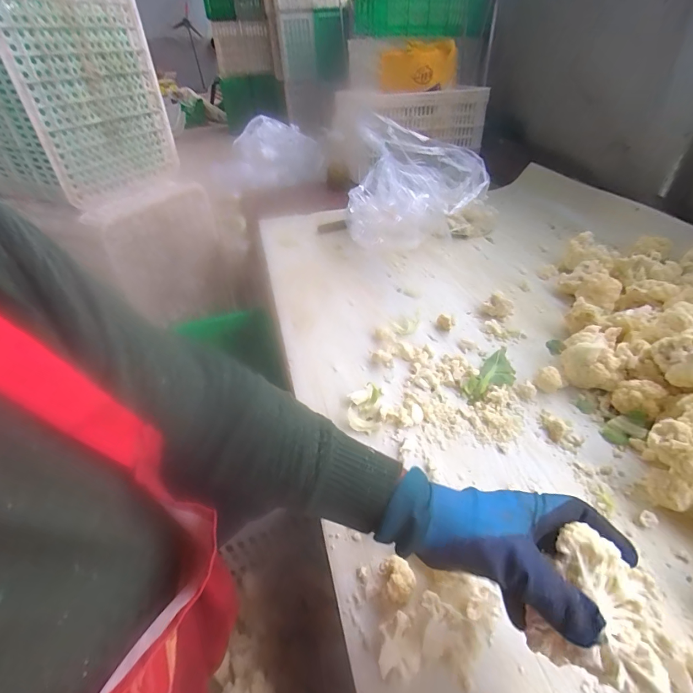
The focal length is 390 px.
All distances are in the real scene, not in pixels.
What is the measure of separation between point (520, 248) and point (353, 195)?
47.7 cm

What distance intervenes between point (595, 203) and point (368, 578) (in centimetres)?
115.1

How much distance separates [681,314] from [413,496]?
0.544 m

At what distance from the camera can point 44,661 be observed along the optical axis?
0.164 m

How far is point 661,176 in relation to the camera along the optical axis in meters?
1.102

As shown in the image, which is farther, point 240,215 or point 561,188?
point 240,215

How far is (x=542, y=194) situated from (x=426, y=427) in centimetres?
101.7

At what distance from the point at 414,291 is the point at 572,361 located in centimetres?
40.7

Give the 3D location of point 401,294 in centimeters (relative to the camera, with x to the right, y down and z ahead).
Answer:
(13.3, -12.5, 94.1)

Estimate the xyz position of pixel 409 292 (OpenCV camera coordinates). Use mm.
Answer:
(155, -133, 962)

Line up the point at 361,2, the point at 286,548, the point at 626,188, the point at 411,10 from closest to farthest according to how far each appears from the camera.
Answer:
the point at 286,548, the point at 626,188, the point at 411,10, the point at 361,2

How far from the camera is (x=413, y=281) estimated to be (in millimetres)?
998

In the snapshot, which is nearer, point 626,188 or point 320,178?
point 626,188

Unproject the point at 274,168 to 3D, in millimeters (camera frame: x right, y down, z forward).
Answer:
(-328, -814, 1787)

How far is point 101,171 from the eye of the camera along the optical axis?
99.3cm

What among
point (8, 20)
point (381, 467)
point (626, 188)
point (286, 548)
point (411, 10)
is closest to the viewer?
point (381, 467)

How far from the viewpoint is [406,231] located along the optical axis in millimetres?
1101

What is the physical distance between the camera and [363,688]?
1.175 feet

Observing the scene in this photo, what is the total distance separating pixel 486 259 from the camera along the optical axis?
105.7 cm

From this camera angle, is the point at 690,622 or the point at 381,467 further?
the point at 690,622

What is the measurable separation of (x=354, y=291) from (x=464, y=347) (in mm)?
323

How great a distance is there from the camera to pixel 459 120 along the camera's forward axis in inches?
56.38

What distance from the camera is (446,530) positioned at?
30.4 cm
